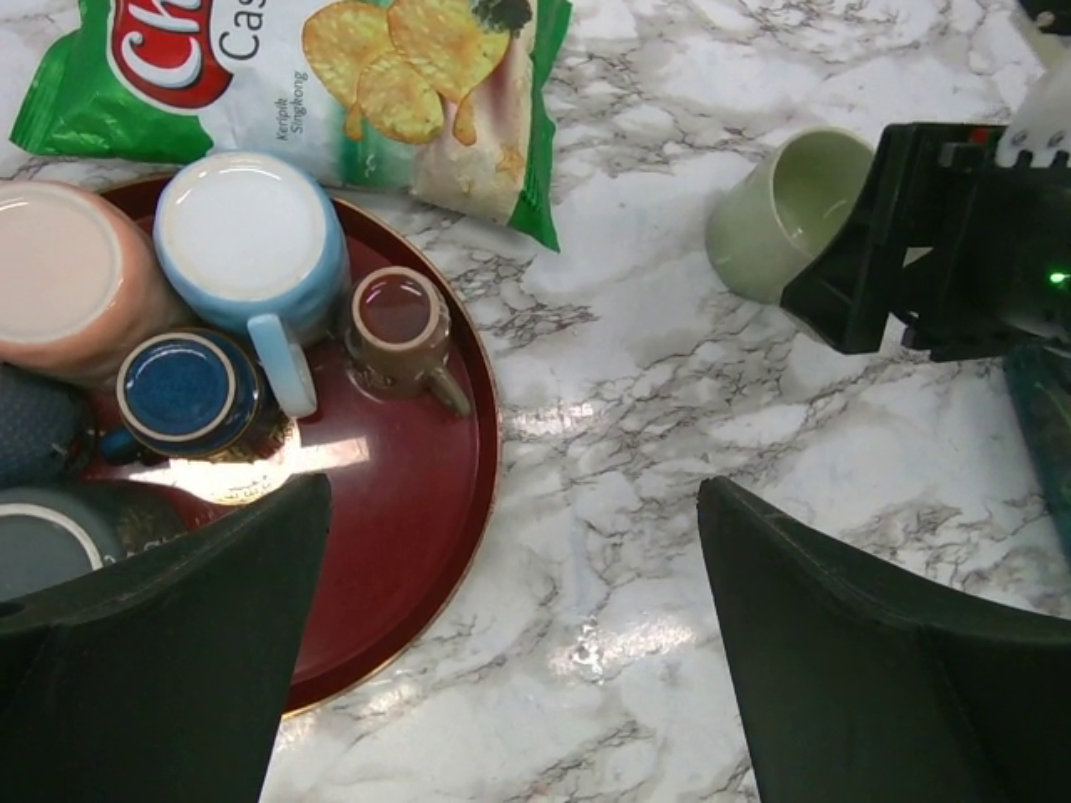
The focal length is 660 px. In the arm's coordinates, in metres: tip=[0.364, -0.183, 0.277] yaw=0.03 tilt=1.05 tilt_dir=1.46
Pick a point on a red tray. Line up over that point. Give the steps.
Red tray: at (410, 469)
Spot straight below the gripper: (431, 505)
Gap right in the image: about -0.012 m
Gap up in the image: about 0.022 m
Image right, in the arm's axes = (cos(yaw), sin(yaw)) = (cos(0.03), sin(0.03)) = (1.000, 0.030)
Image up, in the arm's axes = (-sin(yaw), cos(yaw)) = (-0.030, 1.000)
Move = gap right * image right + gap up * image up = -0.012 * (1.000, 0.030) + 0.022 * (-0.030, 1.000) = (-0.013, 0.022) m
Target = tip + move = (0.364, -0.183) + (-0.013, 0.022) = (0.351, -0.161) m
Length of the move = sqrt((-0.013)^2 + 0.022^2) = 0.026 m
Lined up to begin with (within 0.02 m)? 0.026 >= 0.02, so no
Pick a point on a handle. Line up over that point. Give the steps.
Handle: at (280, 352)
Spot straight below the gripper: (431, 505)
Gap right in the image: about -0.080 m
Gap up in the image: about 0.073 m
Image right, in the arm's axes = (cos(yaw), sin(yaw)) = (cos(0.03), sin(0.03)) = (1.000, 0.030)
Image up, in the arm's axes = (-sin(yaw), cos(yaw)) = (-0.030, 1.000)
Move = gap right * image right + gap up * image up = -0.080 * (1.000, 0.030) + 0.073 * (-0.030, 1.000) = (-0.082, 0.071) m
Target = tip + move = (0.364, -0.183) + (-0.082, 0.071) = (0.282, -0.112) m
Length of the move = sqrt((-0.082)^2 + 0.071^2) = 0.108 m
Lined up to begin with (within 0.02 m)? 0.108 >= 0.02, so no
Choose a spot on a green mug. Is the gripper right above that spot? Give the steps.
Green mug: at (812, 184)
Spot straight below the gripper: (431, 505)
Gap right in the image: about 0.242 m
Gap up in the image: about 0.210 m
Image right, in the arm's axes = (cos(yaw), sin(yaw)) = (cos(0.03), sin(0.03)) = (1.000, 0.030)
Image up, in the arm's axes = (-sin(yaw), cos(yaw)) = (-0.030, 1.000)
Move = gap right * image right + gap up * image up = 0.242 * (1.000, 0.030) + 0.210 * (-0.030, 1.000) = (0.236, 0.217) m
Target = tip + move = (0.364, -0.183) + (0.236, 0.217) = (0.600, 0.034) m
Length of the move = sqrt(0.236^2 + 0.217^2) = 0.321 m
Lined up (within 0.02 m)? 0.321 >= 0.02, so no
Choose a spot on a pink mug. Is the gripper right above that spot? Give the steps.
Pink mug: at (87, 291)
Spot straight below the gripper: (431, 505)
Gap right in the image: about -0.157 m
Gap up in the image: about 0.092 m
Image right, in the arm's axes = (cos(yaw), sin(yaw)) = (cos(0.03), sin(0.03)) = (1.000, 0.030)
Image up, in the arm's axes = (-sin(yaw), cos(yaw)) = (-0.030, 1.000)
Move = gap right * image right + gap up * image up = -0.157 * (1.000, 0.030) + 0.092 * (-0.030, 1.000) = (-0.160, 0.087) m
Target = tip + move = (0.364, -0.183) + (-0.160, 0.087) = (0.204, -0.096) m
Length of the move = sqrt((-0.160)^2 + 0.087^2) = 0.182 m
Lined up (within 0.02 m)? 0.182 >= 0.02, so no
